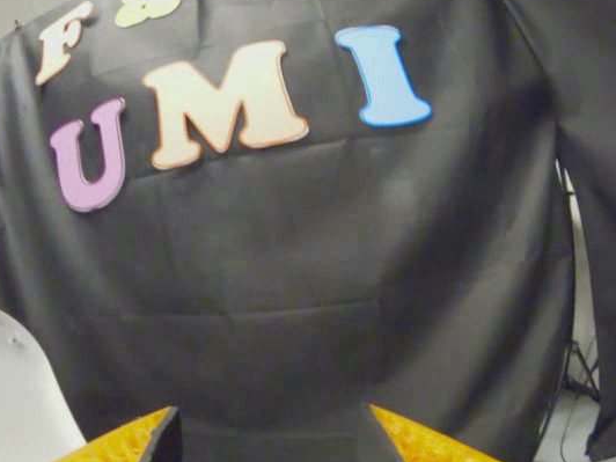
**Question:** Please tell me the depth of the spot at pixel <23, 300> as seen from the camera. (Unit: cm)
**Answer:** 84.6

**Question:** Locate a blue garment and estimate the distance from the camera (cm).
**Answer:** Can't see any blue garment.

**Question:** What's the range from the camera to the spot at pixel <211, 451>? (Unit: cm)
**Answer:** 77.8

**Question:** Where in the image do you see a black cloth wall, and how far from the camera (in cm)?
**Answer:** <278, 275>, 76.3 centimetres

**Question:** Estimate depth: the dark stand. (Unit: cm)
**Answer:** 80.2

